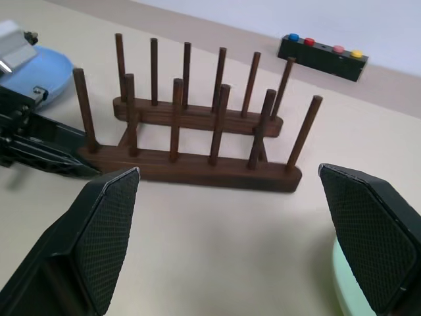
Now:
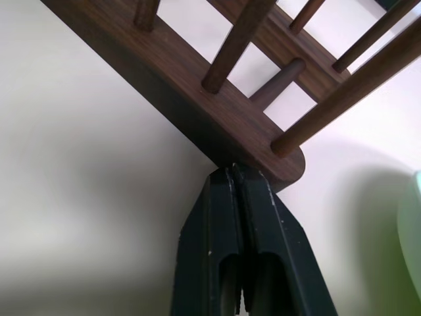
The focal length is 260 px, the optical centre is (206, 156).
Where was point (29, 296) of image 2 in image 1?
out of view
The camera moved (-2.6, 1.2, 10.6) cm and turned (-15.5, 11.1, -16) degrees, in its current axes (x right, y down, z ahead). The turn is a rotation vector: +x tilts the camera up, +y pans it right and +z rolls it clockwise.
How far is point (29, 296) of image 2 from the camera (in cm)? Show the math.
Match in image 1: out of view, so can't triangulate
Depth by eye: about 7.3 cm
